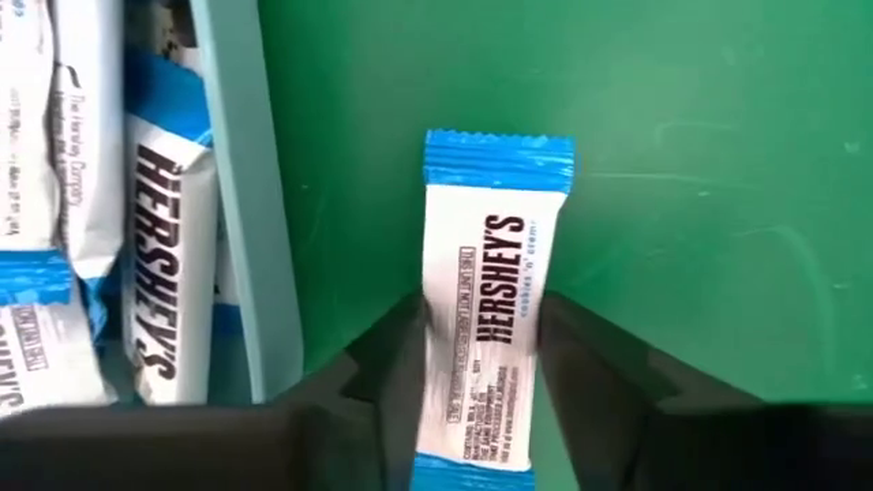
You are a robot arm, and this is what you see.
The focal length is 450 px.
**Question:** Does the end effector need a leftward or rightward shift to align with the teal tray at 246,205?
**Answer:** Left

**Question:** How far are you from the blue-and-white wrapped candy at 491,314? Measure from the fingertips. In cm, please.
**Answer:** 0.7 cm

